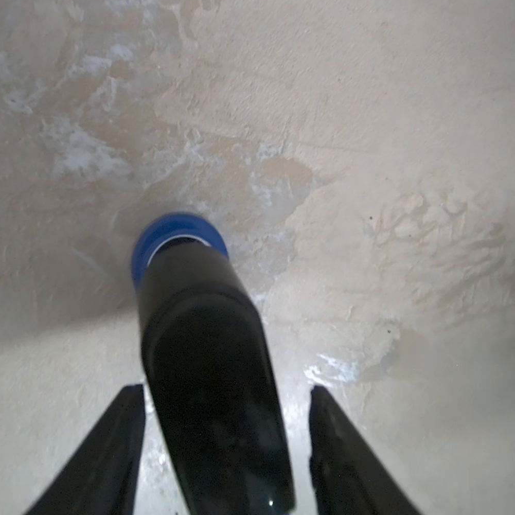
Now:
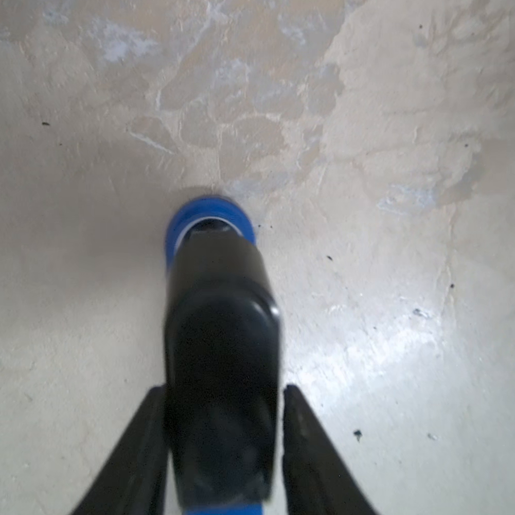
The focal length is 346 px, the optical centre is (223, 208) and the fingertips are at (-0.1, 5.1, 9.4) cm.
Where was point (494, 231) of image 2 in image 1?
[397, 413]
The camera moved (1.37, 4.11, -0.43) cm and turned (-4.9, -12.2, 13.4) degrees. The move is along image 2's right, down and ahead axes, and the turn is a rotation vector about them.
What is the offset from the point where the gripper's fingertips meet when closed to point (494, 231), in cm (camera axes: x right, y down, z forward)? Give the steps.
Match in image 1: (397, 413)
Lens distortion: small, but non-square pixels can throw off triangulation
Estimated depth ≈ 14.5 cm
Right of the camera = (x − centre x) × depth ÷ focal length = (494 − 223) × 14.5 ÷ 346 = 11.4 cm
Down from the camera = (y − centre y) × depth ÷ focal length = (231 − 208) × 14.5 ÷ 346 = 1.0 cm
Offset = (right, down, depth) − fingertips = (11.4, 1.0, 14.5) − (-0.1, 5.1, 9.4) = (11.5, -4.1, 5.1) cm
If I closed now, would that point be between the fingertips? no
